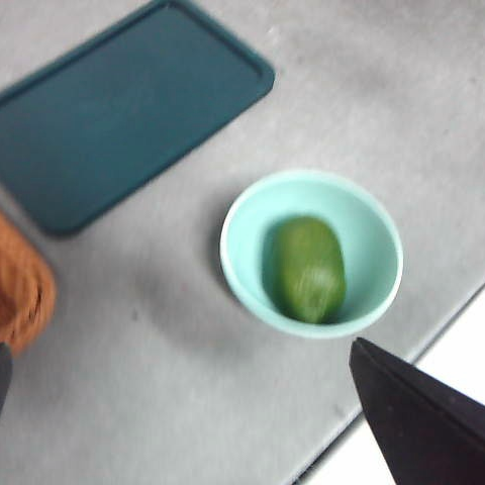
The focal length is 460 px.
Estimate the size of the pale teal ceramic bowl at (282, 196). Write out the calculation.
Real span: about 12.1 cm
Edges: (220, 254), (402, 254)
Span in the image = 402 - 220 = 182 px
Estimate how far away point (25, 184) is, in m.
0.39
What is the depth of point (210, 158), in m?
0.41
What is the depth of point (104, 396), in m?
0.32
